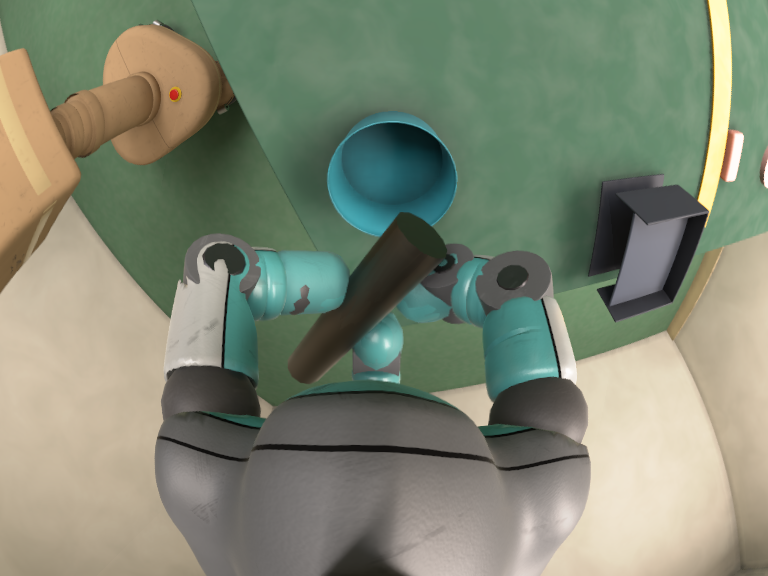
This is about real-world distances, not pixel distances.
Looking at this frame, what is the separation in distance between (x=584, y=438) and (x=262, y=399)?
8.793 feet

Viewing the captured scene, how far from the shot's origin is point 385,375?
0.13 m

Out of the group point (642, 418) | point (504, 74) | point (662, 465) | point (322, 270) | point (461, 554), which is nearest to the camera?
point (461, 554)

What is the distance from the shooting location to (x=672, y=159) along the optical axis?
213 millimetres

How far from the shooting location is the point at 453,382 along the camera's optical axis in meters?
2.09

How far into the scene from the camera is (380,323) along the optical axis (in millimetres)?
120

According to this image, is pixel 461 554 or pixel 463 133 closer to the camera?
pixel 461 554

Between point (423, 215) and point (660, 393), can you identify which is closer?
point (423, 215)

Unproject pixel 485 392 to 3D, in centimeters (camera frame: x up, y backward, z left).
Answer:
(-79.7, -205.3, -77.4)

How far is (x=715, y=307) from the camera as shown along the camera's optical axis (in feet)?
3.55

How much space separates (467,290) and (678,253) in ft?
1.24

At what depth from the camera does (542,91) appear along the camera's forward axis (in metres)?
0.20

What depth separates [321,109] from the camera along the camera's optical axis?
22.6 centimetres

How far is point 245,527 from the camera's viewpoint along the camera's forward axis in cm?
2.5

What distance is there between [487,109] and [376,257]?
22.2cm

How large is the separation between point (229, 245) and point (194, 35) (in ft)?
3.87

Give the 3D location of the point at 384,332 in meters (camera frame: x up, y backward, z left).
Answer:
(-0.018, -0.118, 0.000)

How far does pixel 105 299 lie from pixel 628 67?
7.098ft

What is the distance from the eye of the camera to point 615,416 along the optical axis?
1505mm

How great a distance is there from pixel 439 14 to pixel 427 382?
84.57 inches

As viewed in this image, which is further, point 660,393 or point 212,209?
point 660,393

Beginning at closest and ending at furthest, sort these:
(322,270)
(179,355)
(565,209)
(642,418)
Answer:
(179,355), (322,270), (565,209), (642,418)

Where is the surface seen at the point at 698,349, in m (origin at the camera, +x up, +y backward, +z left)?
(-0.472, -1.280, -2.412)
